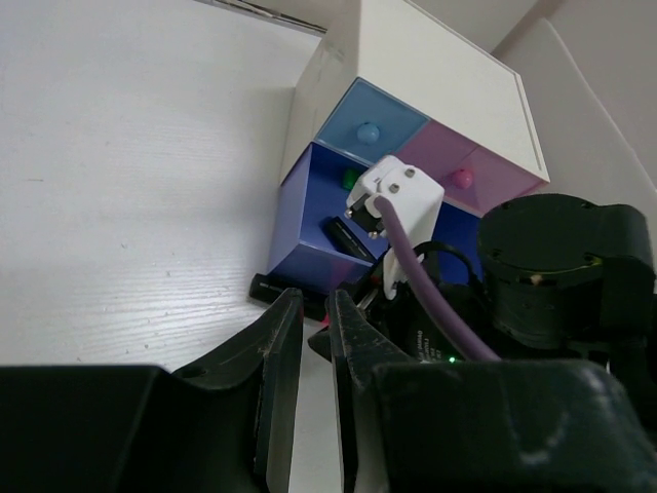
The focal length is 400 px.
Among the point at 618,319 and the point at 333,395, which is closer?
the point at 618,319

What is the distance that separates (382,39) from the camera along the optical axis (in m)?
0.356

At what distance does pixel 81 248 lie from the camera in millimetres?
310

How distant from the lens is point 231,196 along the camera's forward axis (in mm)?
399

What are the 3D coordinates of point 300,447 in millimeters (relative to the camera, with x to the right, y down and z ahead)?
(-25, 159, 327)

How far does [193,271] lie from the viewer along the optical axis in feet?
1.136

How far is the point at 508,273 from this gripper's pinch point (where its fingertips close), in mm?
88

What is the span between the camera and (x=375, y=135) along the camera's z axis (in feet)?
1.160

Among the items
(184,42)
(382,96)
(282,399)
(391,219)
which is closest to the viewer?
(282,399)

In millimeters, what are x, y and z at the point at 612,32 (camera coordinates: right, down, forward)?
(460, -360, 652)

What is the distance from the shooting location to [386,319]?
0.247m

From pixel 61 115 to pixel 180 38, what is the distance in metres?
0.178

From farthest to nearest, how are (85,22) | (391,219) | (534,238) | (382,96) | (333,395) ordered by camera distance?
(85,22)
(333,395)
(382,96)
(391,219)
(534,238)

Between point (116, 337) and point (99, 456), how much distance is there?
30.4cm

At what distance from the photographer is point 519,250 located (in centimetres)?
17.7

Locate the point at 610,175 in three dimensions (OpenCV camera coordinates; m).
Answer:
(0.468, -0.129, 0.667)

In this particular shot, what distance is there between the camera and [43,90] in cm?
34.9

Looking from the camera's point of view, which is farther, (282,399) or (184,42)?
(184,42)

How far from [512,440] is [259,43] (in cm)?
58.1

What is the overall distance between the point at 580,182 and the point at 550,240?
2.107ft

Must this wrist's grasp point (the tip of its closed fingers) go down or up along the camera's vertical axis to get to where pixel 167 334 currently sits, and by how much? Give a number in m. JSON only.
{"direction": "down", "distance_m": 0.048}

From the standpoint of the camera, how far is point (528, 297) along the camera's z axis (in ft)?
0.586

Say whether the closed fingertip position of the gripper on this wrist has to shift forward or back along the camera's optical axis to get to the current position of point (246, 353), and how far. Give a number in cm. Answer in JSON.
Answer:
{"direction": "back", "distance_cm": 6.4}

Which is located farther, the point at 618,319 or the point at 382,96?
the point at 382,96

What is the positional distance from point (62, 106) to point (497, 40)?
0.761 meters

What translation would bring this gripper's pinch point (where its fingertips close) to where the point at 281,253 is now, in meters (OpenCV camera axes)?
(-0.038, -0.015, 0.207)

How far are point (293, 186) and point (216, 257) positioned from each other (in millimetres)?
99
